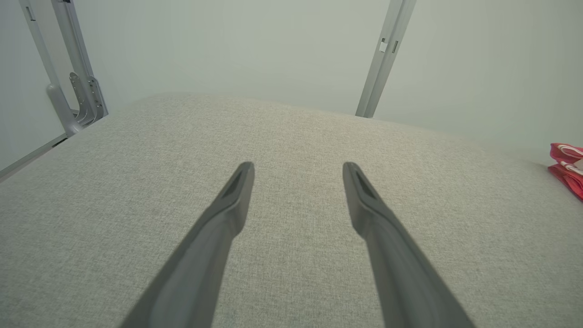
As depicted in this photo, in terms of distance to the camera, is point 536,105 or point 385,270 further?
point 536,105

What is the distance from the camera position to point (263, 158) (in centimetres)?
29.5

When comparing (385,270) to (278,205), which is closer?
(385,270)

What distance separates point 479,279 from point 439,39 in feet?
2.205

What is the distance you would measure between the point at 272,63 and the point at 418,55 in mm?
440

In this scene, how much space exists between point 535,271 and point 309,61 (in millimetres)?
650

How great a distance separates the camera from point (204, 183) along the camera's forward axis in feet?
0.811

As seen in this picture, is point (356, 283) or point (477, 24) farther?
point (477, 24)

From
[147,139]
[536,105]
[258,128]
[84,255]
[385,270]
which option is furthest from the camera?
[536,105]

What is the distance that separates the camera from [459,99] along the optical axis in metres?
0.738

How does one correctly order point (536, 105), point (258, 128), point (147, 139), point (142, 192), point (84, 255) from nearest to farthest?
point (84, 255), point (142, 192), point (147, 139), point (258, 128), point (536, 105)

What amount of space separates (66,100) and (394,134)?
3.089 feet

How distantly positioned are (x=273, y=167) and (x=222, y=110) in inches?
6.98

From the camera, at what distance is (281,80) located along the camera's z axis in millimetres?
717

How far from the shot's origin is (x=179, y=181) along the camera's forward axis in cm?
24.7

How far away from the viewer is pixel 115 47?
2.193 ft

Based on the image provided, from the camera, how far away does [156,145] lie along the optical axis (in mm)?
292

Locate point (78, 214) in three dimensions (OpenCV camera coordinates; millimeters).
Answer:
(-201, 53, 201)

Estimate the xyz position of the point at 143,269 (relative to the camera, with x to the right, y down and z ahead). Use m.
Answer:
(-0.119, 0.089, 0.174)

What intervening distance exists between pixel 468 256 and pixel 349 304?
0.460 feet

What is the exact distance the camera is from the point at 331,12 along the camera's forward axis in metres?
0.594

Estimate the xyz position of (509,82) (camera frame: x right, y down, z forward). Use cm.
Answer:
(70.7, -24.6, 68.7)

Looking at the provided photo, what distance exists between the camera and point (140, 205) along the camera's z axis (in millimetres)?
217
